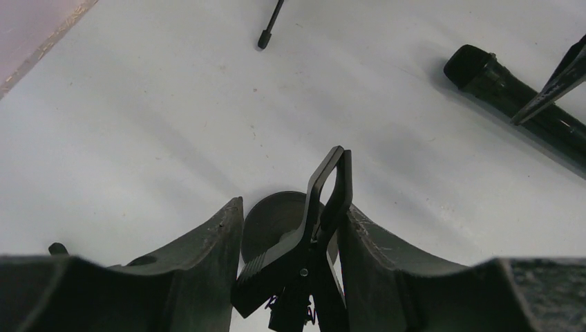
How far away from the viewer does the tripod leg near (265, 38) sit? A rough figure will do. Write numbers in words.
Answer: thirty-seven centimetres
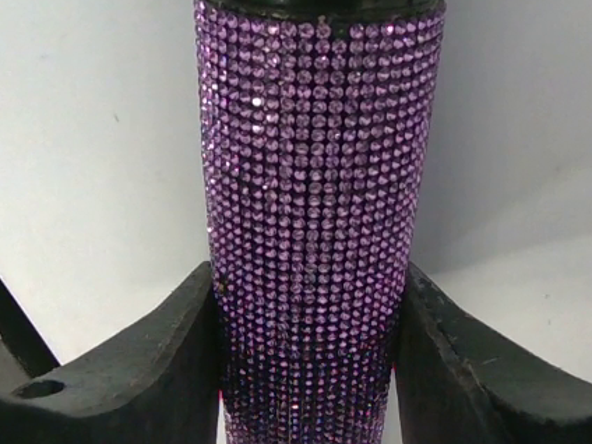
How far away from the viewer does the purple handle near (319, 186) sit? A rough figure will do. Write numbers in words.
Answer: ten centimetres
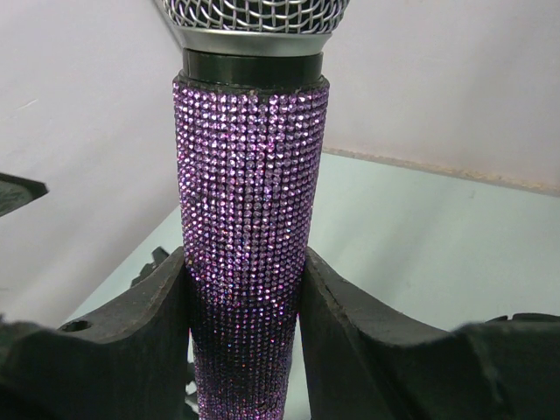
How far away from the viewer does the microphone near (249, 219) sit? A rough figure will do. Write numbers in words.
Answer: ten centimetres
